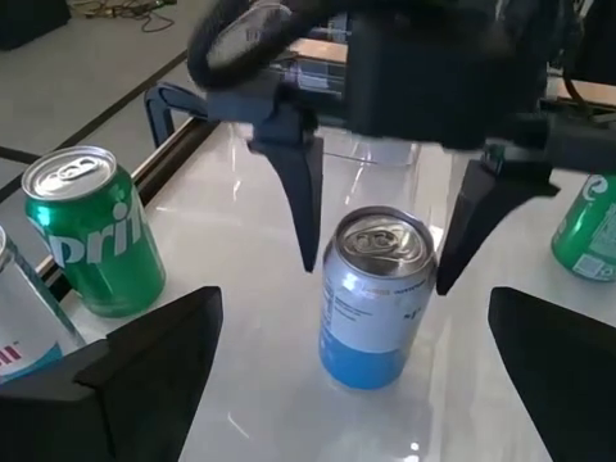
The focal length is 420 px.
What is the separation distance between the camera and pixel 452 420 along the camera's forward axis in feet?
0.906

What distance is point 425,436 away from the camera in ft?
0.881

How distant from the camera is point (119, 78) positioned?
269.7 centimetres

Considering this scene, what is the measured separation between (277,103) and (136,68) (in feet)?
9.951

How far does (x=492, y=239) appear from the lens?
1.299ft

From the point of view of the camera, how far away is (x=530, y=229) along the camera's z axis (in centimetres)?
40.6

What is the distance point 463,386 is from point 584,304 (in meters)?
0.141

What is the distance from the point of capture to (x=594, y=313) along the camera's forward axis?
33.4cm

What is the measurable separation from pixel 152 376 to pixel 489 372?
28.9 centimetres

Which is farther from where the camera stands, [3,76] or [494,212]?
[3,76]

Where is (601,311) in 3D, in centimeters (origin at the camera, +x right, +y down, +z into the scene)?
(24.6, 6.7, 33.6)

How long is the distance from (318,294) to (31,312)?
0.202 meters

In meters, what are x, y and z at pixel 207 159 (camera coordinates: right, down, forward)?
(-0.116, -0.082, 0.487)

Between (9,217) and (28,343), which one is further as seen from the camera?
(9,217)

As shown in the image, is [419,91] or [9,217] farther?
[9,217]

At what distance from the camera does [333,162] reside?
0.486 m

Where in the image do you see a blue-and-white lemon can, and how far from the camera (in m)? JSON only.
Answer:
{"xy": [377, 315], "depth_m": 0.219}

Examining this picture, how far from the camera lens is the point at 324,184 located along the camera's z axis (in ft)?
1.500
